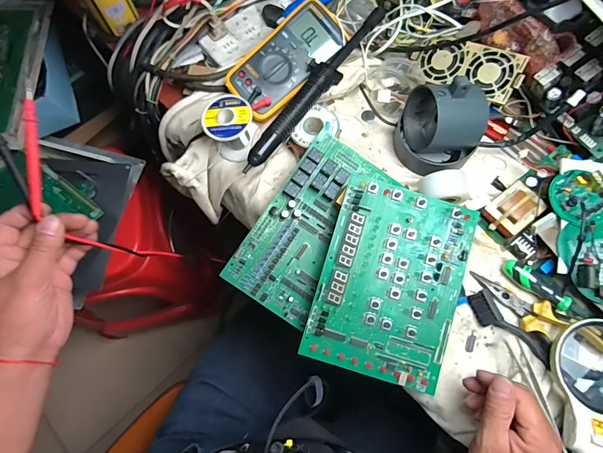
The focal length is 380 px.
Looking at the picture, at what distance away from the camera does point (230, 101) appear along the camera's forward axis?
0.491 metres

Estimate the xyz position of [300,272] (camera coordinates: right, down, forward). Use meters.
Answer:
(-0.001, 0.057, 0.467)

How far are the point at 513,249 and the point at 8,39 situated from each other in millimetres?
898

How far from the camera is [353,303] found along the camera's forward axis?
43.6 centimetres

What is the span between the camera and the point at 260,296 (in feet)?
1.500

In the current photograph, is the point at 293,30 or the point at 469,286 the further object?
the point at 293,30

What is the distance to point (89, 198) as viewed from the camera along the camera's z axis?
0.666 m

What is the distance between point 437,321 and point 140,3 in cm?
67.3

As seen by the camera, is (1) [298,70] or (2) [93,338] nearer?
(1) [298,70]

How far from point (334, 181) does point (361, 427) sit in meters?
0.390

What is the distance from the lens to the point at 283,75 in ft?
1.716

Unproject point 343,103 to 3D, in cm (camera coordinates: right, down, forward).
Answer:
(6.2, -18.0, 55.4)

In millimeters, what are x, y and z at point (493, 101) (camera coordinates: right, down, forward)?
(249, -163, 493)

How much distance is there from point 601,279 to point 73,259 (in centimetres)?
58.1

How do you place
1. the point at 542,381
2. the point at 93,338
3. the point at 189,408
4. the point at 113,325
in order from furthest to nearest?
the point at 93,338, the point at 113,325, the point at 189,408, the point at 542,381

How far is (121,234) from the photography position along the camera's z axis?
706mm

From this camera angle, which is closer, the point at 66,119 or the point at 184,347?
the point at 66,119

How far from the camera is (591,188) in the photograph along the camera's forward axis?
0.443m

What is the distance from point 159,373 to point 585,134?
3.500 feet

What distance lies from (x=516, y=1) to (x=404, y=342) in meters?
0.436

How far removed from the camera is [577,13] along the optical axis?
1.449ft

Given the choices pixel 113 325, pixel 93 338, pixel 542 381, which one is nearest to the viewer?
pixel 542 381

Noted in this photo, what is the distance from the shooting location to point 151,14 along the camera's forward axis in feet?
1.860
